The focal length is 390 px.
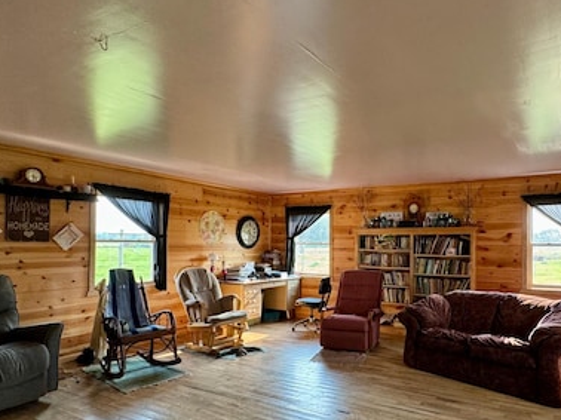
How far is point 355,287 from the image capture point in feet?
17.9

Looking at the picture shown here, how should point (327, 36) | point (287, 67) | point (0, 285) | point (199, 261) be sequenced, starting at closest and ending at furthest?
1. point (327, 36)
2. point (287, 67)
3. point (0, 285)
4. point (199, 261)

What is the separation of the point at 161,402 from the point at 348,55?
3.23 meters

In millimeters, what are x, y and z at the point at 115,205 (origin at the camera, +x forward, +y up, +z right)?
(5355, 19, -1999)

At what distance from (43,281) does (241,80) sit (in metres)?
3.61

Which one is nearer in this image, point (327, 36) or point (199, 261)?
point (327, 36)

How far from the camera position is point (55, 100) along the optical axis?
120 inches

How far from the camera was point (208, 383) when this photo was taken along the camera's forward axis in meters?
3.96

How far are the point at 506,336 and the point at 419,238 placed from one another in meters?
2.12

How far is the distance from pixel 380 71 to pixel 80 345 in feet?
15.4

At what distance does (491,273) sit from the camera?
511 centimetres

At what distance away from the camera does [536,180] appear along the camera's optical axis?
4.88 m

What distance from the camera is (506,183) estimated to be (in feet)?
16.8

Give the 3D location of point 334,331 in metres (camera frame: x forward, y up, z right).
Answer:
(4.96, -1.61, 0.74)

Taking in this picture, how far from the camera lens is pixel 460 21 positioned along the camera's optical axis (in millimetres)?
1637

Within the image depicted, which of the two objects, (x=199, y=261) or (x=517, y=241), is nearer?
(x=517, y=241)

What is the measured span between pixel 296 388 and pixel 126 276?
2.38 m

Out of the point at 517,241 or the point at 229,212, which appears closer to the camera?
the point at 517,241

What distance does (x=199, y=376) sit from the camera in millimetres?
4220

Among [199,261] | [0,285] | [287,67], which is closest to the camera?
[287,67]

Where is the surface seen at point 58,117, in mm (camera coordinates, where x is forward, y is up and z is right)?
(3470, 692, -1675)

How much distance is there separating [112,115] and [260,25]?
1.88 m

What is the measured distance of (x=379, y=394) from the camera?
3.44 metres
